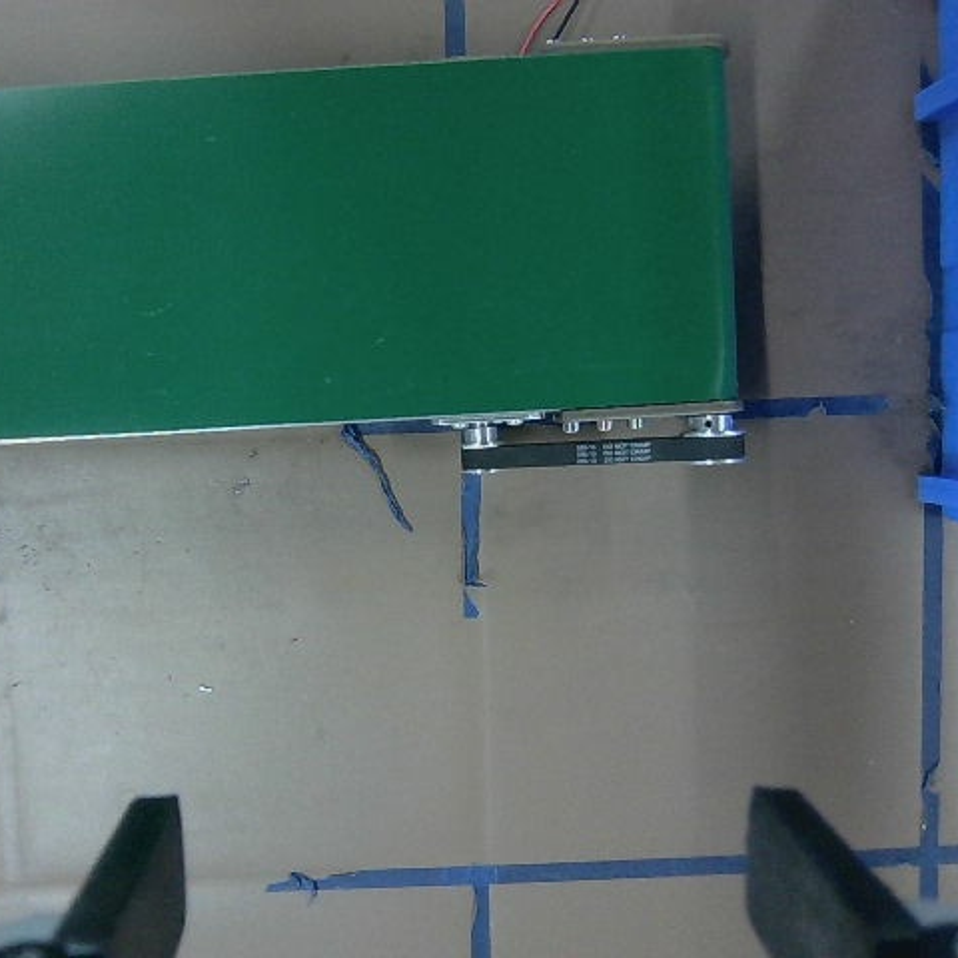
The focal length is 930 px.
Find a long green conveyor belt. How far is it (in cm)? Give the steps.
Position in the image: (460, 238)
Opposite edges: (225, 77), (245, 425)
Apparent size = sqrt((245 - 225)^2 + (425 - 77)^2) = 349 px
Real size: about 14.8 cm
Distance = focal length * real size / apparent size = 930 * 14.8 / 349 = 39.4 cm
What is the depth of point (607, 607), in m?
0.481
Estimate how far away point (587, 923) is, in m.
0.493
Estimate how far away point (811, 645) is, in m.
0.483
